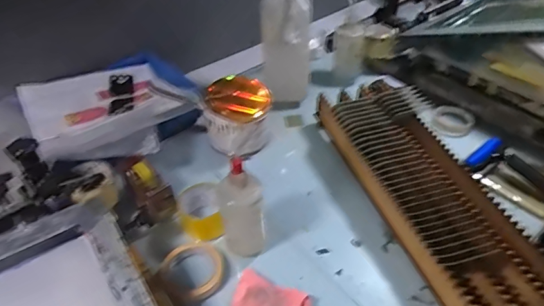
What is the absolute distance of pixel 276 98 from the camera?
3.486ft

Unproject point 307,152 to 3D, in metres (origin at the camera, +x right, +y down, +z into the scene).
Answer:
(0.080, -0.002, 0.950)

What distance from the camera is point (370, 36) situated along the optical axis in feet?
3.54

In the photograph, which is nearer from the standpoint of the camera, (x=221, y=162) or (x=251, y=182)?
(x=251, y=182)

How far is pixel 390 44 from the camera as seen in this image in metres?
1.12

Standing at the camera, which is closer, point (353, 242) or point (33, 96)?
point (353, 242)

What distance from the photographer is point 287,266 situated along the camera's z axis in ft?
2.32

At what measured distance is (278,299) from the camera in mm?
618

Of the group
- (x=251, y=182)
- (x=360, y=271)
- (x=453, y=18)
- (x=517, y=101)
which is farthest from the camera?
(x=453, y=18)

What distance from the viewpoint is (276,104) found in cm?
103.7

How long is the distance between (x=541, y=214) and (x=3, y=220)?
88.9 cm

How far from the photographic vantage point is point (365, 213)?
0.80 meters

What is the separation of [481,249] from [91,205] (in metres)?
0.61

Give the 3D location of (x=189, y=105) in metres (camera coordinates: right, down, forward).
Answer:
(-0.172, -0.098, 0.870)

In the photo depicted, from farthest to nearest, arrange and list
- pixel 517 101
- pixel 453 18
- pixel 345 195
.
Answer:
pixel 453 18, pixel 517 101, pixel 345 195

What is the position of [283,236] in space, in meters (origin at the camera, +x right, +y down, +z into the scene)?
(0.021, 0.149, 0.749)

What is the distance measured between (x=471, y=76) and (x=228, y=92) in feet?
1.87

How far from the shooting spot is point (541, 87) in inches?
37.11

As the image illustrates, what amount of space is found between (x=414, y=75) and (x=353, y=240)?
556 millimetres

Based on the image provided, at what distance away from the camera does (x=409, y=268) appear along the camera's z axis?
2.316ft

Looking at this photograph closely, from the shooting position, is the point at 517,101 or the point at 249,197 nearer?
the point at 249,197

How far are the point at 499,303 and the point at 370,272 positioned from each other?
19.1 centimetres
